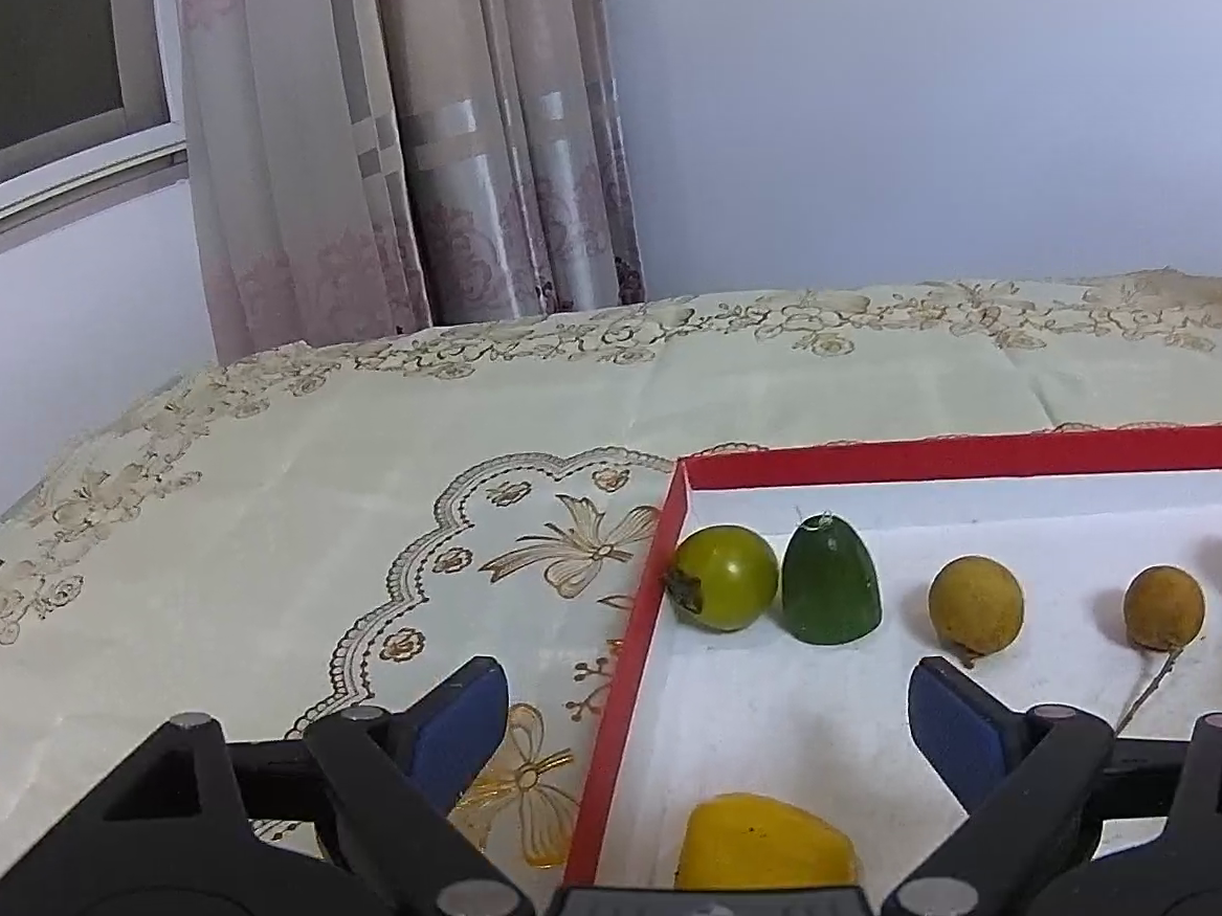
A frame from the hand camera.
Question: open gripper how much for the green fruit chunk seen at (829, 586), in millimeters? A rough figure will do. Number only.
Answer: 29

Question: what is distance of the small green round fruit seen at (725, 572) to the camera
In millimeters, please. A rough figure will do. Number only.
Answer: 241

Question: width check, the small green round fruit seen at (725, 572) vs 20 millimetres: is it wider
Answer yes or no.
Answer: Yes

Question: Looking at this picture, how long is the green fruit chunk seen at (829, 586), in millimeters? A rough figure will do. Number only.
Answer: 41

